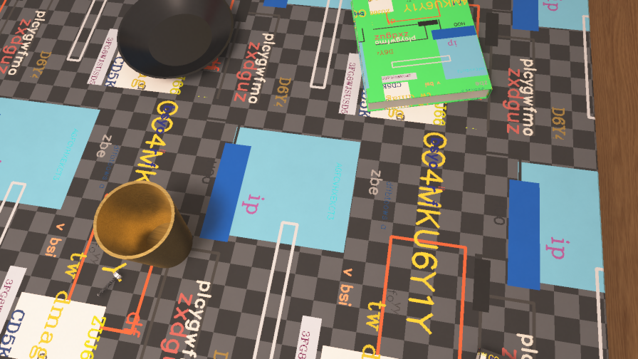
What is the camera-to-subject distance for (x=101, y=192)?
0.561m

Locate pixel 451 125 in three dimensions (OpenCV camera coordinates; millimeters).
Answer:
(160, -65, 567)

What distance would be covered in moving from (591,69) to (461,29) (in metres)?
0.167

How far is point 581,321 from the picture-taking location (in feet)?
1.554

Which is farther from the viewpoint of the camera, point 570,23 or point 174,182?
point 570,23

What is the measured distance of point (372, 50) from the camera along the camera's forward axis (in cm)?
59.1

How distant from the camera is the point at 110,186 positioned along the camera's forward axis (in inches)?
22.18

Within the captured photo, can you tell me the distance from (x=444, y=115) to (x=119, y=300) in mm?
428

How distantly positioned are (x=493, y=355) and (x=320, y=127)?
31.2 centimetres

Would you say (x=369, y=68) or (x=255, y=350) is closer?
(x=255, y=350)

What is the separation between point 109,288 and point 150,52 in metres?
0.312

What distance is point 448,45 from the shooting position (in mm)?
588

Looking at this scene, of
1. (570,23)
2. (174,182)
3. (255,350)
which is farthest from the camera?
(570,23)

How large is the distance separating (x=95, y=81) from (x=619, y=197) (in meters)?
1.363

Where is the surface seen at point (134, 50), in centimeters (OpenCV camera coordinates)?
(-24.4, -17.1, 62.4)

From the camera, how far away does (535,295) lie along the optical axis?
486 mm

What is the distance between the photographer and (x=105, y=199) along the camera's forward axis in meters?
0.454

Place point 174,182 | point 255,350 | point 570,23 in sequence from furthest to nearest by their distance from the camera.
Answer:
point 570,23, point 174,182, point 255,350

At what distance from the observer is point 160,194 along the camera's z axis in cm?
47.1

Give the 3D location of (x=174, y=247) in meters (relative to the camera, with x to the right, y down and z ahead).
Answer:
(-0.144, 0.068, 0.471)

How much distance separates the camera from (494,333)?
1.556ft

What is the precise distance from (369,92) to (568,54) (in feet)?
0.861
